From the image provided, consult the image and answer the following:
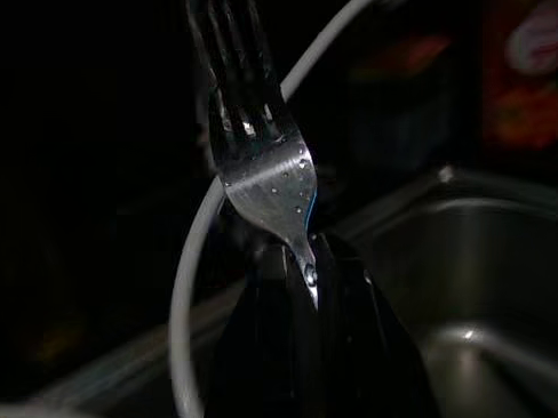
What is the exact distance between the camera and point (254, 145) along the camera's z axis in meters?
0.117

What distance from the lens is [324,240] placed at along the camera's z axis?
0.097 metres

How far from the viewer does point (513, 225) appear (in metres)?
0.506

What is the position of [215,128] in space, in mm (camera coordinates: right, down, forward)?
(-17, -22, 122)

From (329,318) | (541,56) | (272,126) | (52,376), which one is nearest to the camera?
(329,318)

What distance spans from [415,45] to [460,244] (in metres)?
0.230

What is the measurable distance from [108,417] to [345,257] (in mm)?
318

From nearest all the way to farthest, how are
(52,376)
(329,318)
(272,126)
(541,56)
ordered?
(329,318)
(272,126)
(52,376)
(541,56)

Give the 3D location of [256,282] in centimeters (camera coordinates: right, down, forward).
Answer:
(-0.4, 1.4, 8.7)

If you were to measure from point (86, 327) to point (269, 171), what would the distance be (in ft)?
1.051

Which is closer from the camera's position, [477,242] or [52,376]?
[52,376]

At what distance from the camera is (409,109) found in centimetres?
51.4

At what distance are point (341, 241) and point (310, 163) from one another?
0.023 metres

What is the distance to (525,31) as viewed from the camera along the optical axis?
18.84 inches

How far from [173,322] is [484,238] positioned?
0.396m

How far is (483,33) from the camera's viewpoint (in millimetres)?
514

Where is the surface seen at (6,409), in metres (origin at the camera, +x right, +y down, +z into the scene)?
(-0.187, 0.137, 0.312)

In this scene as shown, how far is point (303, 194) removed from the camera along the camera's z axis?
0.362 ft

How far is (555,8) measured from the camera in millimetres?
468

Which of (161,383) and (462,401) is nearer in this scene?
(161,383)

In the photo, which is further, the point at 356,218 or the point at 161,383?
the point at 356,218

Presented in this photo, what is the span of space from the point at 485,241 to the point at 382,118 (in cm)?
18.1

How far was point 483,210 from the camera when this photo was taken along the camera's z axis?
519 mm
